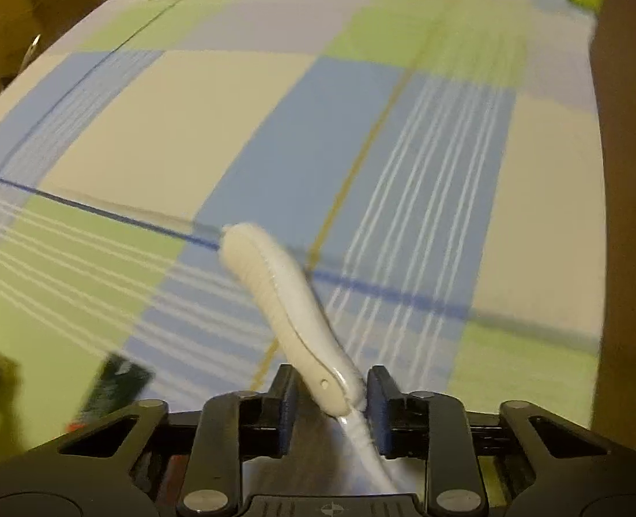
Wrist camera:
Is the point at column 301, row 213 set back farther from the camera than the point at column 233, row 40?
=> no
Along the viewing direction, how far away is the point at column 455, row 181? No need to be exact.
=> about 22 centimeters
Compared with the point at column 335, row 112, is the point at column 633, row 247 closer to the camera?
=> yes
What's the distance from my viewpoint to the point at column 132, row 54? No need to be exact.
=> about 35 centimeters
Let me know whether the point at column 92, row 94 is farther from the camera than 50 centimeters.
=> no
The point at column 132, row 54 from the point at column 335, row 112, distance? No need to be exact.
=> about 23 centimeters
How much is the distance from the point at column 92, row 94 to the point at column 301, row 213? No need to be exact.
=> about 25 centimeters
